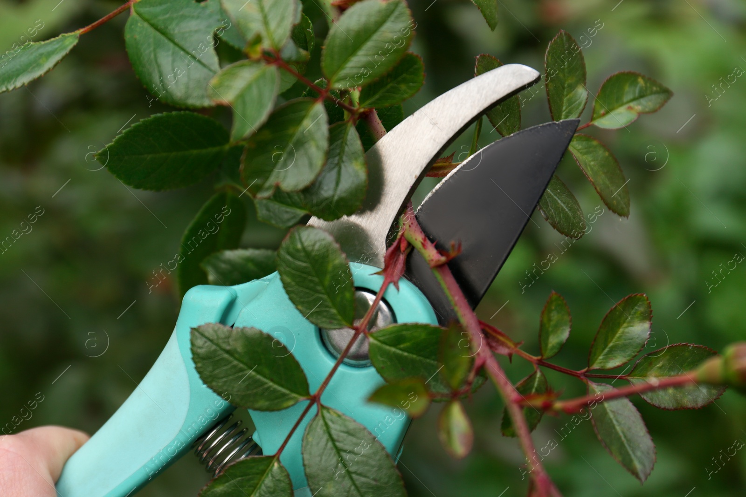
Prompt: Say the depth of the metal spring.
Response: 8.4 in.

Prompt: Say how far the green leaf near (x=167, y=150) is from the black lower blade near (x=486, y=210).
Response: 3.2 in.

Prompt: please estimate depth for pixel (x=38, y=63)
Response: 7.9 in.

Prompt: I want to know how far pixel (x=515, y=169) is from the camera.
Response: 7.8 in.

Prompt: How far from the camera would you say the black lower blade near (x=486, y=210) is?
Response: 7.9 in.

Prompt: Please report the distance between the lens and the curved metal blade near (x=416, y=158).
Response: 7.9 in.

Prompt: How far is the green leaf near (x=167, y=150) from me, looking through this camera?
Response: 8.3 in.

